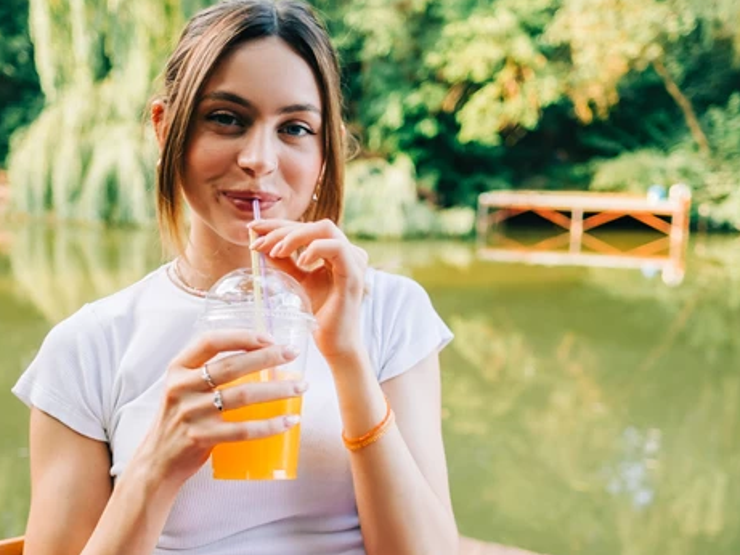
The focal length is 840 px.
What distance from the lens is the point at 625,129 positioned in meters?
15.2

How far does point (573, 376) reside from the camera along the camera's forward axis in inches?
204

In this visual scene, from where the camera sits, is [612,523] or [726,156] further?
[726,156]

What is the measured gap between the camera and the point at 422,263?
9505mm

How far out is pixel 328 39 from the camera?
1.15 m

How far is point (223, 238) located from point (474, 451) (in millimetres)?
3005

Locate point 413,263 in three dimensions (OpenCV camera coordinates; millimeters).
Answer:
(480, -151, 9444)

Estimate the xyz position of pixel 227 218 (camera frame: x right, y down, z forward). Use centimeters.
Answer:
(-18, -7, 106)

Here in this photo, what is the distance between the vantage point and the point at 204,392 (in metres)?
0.78

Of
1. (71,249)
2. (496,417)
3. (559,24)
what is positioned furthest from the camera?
(559,24)

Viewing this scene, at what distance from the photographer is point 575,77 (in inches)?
500

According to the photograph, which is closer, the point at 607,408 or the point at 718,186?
the point at 607,408

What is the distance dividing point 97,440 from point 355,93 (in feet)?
42.6

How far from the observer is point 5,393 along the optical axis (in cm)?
434

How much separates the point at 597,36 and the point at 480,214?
10.4ft

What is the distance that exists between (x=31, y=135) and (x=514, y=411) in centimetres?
845

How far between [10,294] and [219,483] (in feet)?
21.1

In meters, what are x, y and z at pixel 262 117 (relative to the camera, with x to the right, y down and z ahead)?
(-0.14, -0.20, 1.05)

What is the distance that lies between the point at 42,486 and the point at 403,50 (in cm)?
1235

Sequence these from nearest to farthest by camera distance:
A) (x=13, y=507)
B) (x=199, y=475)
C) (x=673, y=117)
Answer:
(x=199, y=475) → (x=13, y=507) → (x=673, y=117)

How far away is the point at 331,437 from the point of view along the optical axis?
3.43 feet

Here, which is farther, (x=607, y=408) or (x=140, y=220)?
(x=140, y=220)

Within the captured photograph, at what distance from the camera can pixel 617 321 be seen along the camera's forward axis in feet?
22.0
